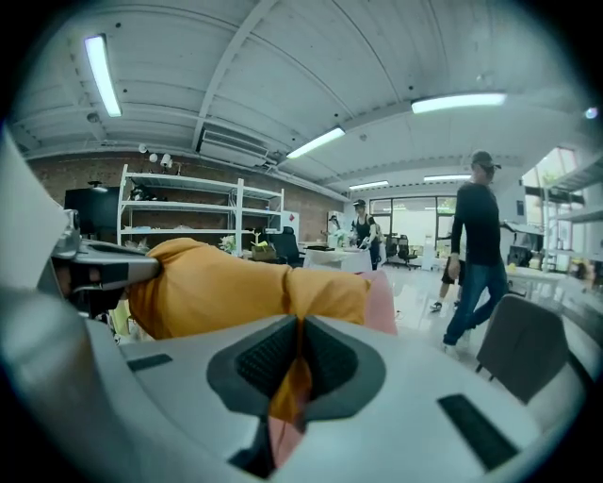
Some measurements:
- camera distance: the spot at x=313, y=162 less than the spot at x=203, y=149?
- No
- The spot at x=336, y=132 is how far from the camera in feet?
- ~5.7 ft
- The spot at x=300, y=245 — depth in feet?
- ~11.7 ft
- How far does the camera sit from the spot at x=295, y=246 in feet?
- ~8.6 ft
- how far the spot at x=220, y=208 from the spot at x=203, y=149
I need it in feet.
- ~4.1 ft
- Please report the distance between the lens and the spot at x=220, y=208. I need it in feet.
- ~7.4 ft
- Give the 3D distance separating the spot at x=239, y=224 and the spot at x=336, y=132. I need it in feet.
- ~7.2 ft
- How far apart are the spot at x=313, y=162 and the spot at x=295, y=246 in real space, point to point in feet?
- ~7.6 ft
